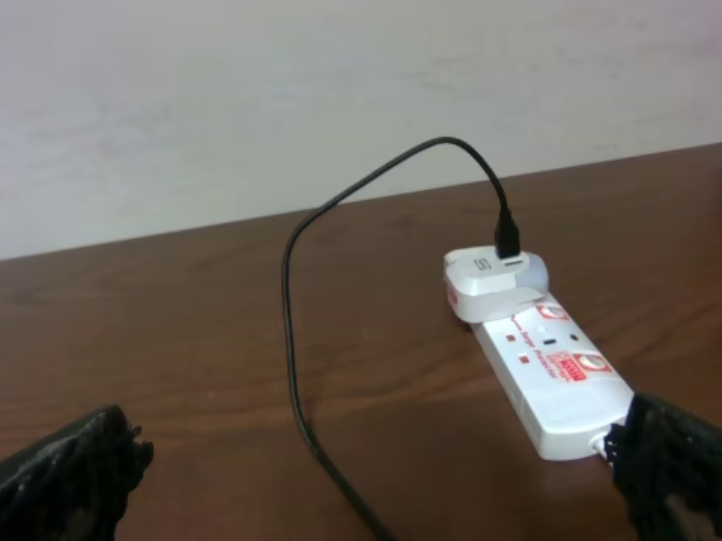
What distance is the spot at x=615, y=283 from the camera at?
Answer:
about 0.410 m
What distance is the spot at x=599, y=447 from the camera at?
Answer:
about 0.261 m
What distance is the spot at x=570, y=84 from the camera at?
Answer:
about 0.585 m
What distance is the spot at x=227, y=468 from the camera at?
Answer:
about 0.292 m
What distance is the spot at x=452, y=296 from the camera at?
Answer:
about 0.359 m
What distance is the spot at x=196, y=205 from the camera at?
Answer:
about 0.598 m
